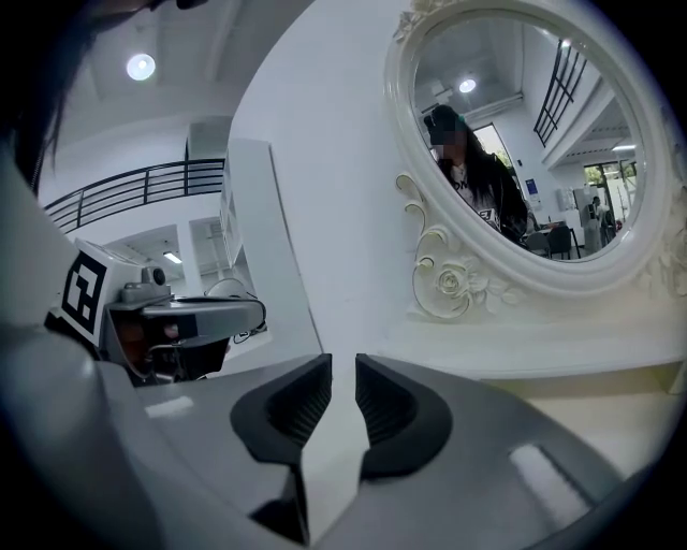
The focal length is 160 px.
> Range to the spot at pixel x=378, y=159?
~36.1 centimetres.
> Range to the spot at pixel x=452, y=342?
~23.2 centimetres.
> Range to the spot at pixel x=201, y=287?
~197.9 centimetres.
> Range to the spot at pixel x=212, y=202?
~215.2 centimetres.
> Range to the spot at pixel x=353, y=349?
~66.2 centimetres.
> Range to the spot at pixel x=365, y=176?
~40.6 centimetres.
